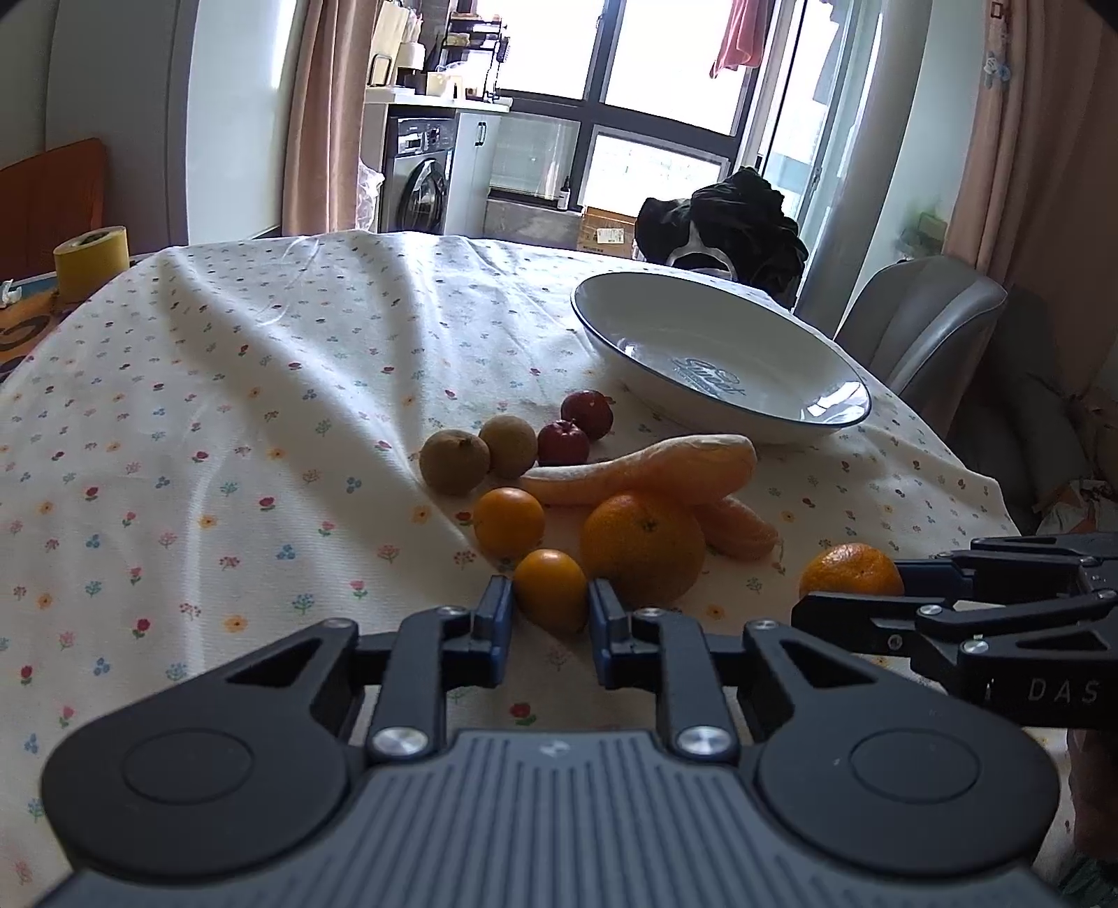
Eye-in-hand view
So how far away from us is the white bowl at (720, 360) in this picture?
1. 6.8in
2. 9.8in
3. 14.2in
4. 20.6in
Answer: 3
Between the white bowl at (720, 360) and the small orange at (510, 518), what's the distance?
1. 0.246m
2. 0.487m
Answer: 1
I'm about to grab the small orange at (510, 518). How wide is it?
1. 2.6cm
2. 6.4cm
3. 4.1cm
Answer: 1
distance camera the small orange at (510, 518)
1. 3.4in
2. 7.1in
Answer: 2
